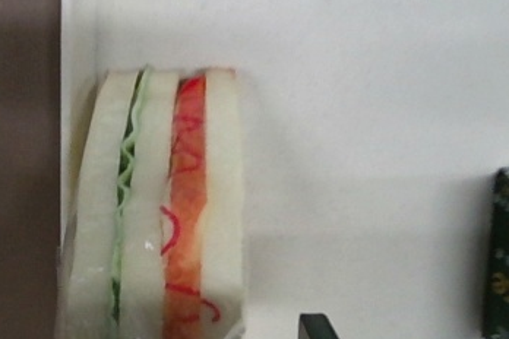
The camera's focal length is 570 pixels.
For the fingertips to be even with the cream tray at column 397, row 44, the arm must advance 6.2 cm.
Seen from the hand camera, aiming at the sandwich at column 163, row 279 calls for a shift up.
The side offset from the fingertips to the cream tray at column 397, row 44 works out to 8.2 cm to the right.
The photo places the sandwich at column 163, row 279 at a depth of 13.6 cm.
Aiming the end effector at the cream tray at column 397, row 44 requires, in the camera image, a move up.
